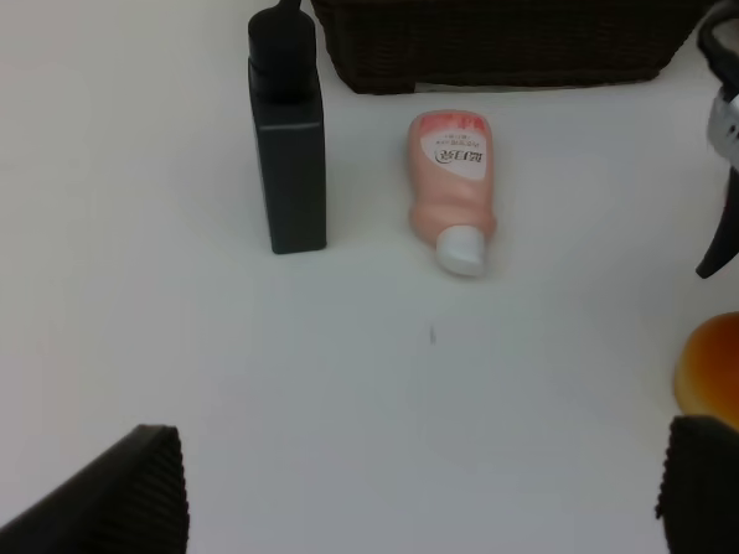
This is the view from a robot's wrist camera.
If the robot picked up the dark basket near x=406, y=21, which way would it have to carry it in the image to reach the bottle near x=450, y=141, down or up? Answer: down
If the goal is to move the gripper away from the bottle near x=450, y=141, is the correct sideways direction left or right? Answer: left
